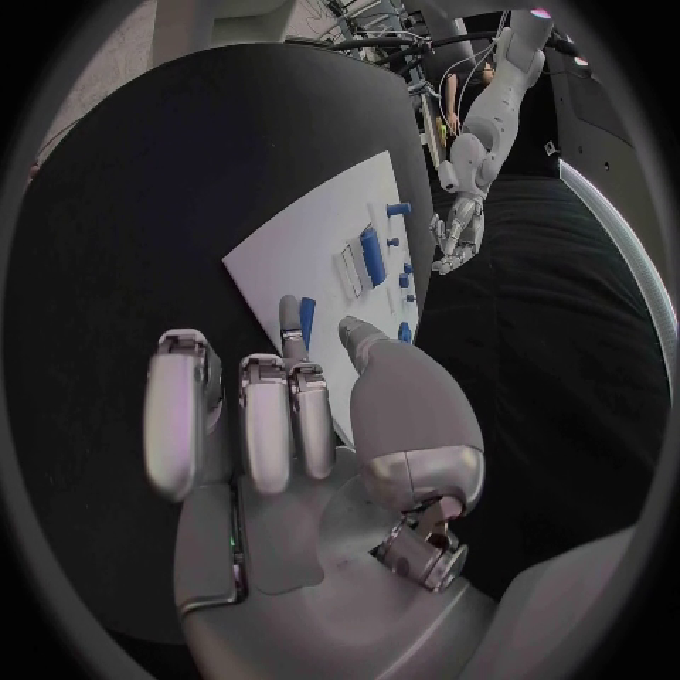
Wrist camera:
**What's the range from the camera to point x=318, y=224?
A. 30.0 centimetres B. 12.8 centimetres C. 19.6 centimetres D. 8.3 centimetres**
C. 19.6 centimetres

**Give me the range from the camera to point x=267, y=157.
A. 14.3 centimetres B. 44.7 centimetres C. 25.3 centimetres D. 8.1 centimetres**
A. 14.3 centimetres

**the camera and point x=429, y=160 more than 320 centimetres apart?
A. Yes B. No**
B. No

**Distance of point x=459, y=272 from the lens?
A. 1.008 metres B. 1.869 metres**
A. 1.008 metres

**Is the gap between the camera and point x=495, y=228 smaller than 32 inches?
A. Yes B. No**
B. No

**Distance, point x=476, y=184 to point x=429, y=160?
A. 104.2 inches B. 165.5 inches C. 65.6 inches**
C. 65.6 inches

